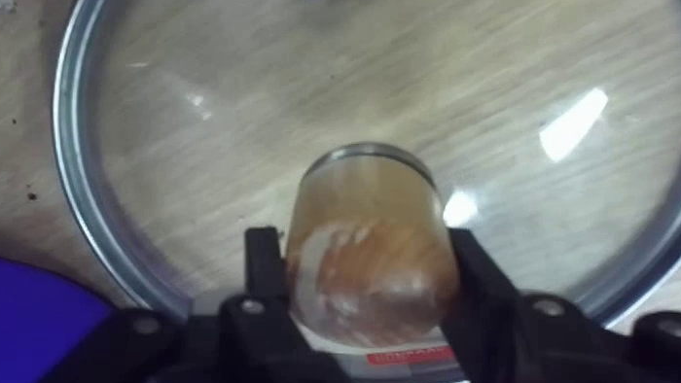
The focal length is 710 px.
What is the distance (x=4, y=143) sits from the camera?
208mm

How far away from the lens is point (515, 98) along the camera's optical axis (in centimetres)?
18.6

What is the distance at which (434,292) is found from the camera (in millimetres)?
149

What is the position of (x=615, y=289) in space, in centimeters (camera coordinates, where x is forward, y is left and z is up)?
(21.4, -7.6, -2.7)

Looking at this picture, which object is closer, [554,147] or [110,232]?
[554,147]

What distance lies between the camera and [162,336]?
11.3 cm

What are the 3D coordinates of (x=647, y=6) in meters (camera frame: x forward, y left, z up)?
(0.171, -0.067, 0.041)

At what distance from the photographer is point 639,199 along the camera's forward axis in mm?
199

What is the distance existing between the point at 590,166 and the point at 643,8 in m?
0.042

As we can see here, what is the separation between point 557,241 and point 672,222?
0.092 feet

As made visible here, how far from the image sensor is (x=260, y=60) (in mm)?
185

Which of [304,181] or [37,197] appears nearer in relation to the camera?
[304,181]

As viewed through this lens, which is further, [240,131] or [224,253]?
[224,253]

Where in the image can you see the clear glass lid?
[400, 59]

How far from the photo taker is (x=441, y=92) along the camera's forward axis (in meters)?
0.186

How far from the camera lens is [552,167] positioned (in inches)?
7.71

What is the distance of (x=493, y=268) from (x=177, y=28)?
98 mm

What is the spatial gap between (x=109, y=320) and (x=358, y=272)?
52 millimetres
